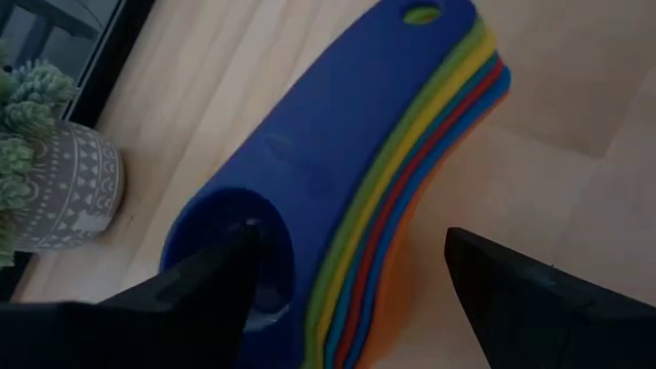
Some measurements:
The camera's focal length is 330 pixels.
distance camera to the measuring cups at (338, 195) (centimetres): 8.2
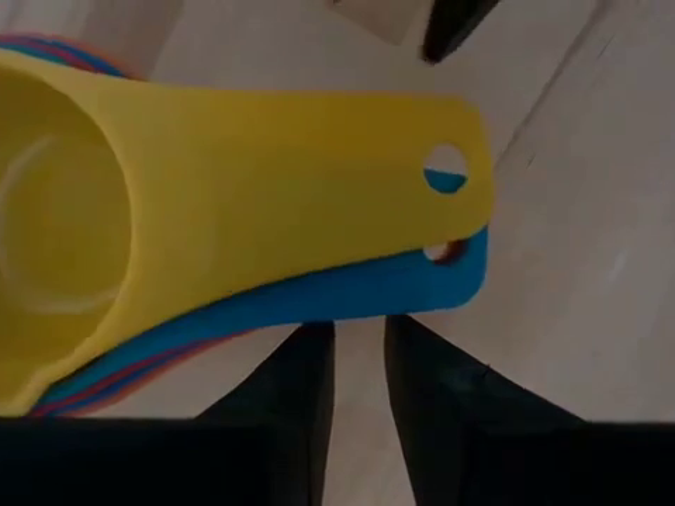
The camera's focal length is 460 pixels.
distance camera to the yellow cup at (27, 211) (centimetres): 10.5
